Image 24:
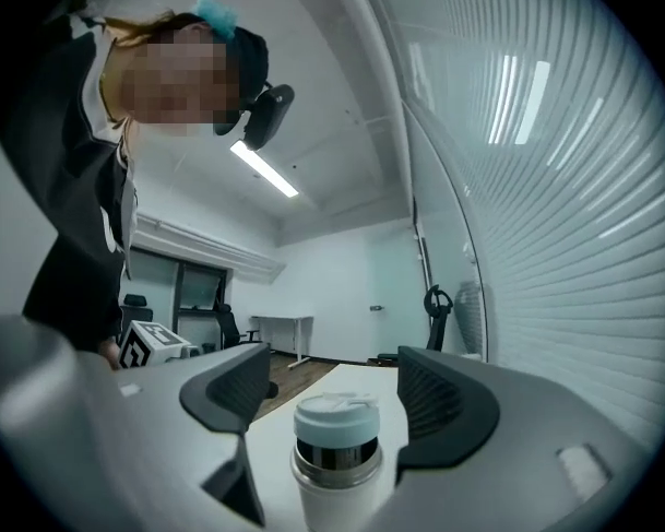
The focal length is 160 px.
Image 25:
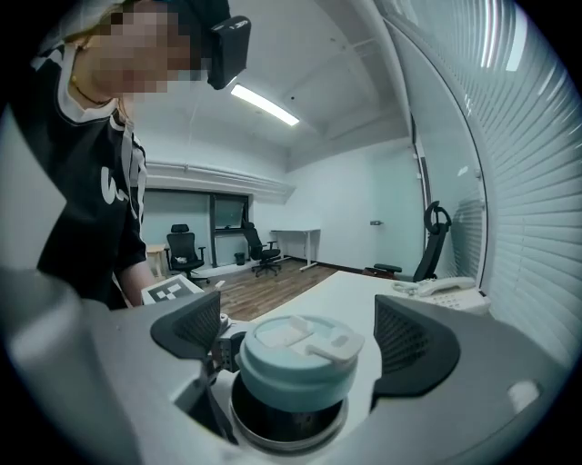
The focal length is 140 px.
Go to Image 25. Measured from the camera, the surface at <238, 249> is 3.26 m away.
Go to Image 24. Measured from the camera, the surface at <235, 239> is 2.90 m away.
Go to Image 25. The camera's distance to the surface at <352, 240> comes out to 2.49 m.
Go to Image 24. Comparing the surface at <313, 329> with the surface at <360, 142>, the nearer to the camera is the surface at <360, 142>.
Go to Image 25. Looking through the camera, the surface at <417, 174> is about 1.62 m away.
